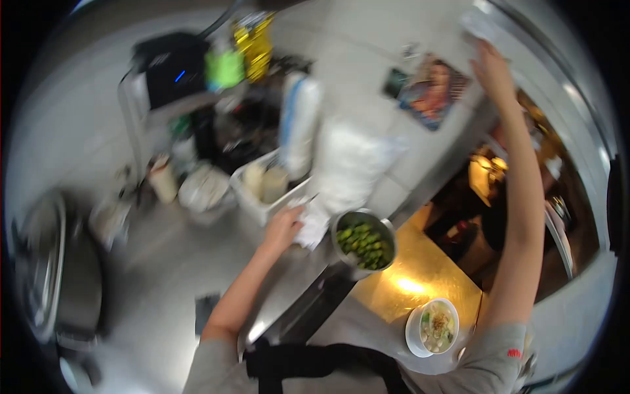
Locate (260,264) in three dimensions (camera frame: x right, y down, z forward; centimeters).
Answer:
(-10.7, 11.7, 37.3)

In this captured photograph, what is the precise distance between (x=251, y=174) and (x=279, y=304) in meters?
0.366

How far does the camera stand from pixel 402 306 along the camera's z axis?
0.538m

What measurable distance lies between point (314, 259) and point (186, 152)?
0.601 m

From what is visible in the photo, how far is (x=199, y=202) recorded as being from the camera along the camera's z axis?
1.753 feet

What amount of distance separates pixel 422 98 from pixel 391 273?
1.804 ft

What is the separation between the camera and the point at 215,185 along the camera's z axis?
586 mm

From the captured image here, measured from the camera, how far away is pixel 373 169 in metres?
0.498

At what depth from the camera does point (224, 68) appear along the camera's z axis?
12.59 inches

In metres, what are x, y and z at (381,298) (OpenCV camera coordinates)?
(0.201, 0.282, 0.541)

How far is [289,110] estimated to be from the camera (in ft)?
1.597

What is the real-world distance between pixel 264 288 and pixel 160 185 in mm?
472

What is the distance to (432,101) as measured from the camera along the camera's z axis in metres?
0.368

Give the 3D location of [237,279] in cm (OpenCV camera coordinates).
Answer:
(-15.0, 14.5, 35.3)

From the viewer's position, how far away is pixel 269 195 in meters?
0.574

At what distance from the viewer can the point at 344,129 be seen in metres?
0.434

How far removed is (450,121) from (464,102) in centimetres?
6.3
